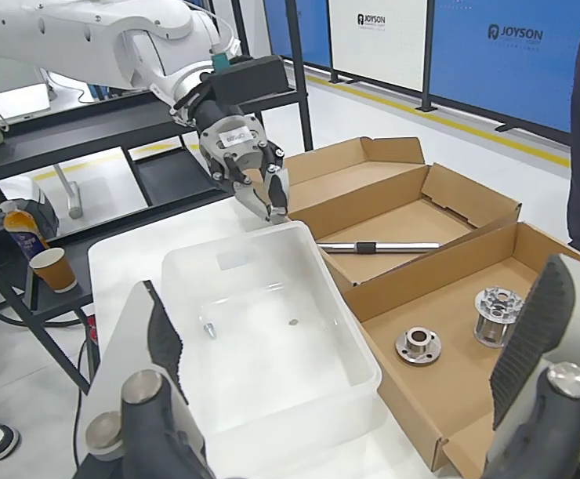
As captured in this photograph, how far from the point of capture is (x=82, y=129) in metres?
0.920

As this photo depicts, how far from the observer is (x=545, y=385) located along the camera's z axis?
0.213 feet

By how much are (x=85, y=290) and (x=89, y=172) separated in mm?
1800

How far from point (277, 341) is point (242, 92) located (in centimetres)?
29.1

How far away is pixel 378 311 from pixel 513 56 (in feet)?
7.386

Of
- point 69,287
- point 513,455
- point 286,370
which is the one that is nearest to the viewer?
point 513,455

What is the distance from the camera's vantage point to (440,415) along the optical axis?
37.4 cm

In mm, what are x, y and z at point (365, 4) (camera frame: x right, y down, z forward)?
(585, -1899, 2947)

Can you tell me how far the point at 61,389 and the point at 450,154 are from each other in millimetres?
2123

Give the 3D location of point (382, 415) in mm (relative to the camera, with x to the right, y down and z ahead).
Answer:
(93, 184, 378)

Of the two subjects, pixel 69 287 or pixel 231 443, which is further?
pixel 69 287

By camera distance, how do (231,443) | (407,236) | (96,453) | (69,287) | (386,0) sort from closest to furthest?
1. (96,453)
2. (231,443)
3. (407,236)
4. (69,287)
5. (386,0)

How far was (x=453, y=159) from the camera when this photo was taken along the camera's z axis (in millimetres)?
2105

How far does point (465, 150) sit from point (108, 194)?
2084 millimetres

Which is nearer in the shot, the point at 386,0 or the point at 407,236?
the point at 407,236

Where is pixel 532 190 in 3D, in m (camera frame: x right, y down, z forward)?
(1.208, -0.235, 1.710)

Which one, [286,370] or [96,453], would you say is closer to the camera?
[96,453]

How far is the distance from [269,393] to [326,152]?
0.554 m

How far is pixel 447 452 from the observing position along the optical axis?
27.9 cm

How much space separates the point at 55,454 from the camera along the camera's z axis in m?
1.072

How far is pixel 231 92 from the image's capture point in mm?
382

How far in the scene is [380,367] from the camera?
358mm

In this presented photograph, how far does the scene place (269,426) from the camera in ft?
1.042
